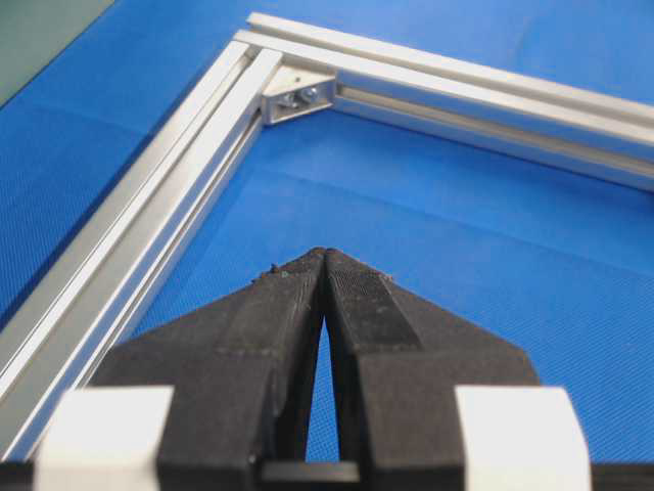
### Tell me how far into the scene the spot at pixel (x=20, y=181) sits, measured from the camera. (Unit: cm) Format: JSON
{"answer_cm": 30.5}

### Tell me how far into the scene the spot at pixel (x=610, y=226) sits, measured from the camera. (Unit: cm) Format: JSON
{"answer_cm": 30.6}

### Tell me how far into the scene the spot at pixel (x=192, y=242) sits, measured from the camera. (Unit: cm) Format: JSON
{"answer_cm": 28.3}

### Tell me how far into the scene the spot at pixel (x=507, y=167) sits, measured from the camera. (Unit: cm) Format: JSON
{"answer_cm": 32.7}

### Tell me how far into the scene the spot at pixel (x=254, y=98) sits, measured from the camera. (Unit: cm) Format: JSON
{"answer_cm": 30.8}

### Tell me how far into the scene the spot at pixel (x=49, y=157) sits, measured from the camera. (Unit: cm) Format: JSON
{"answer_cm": 31.6}

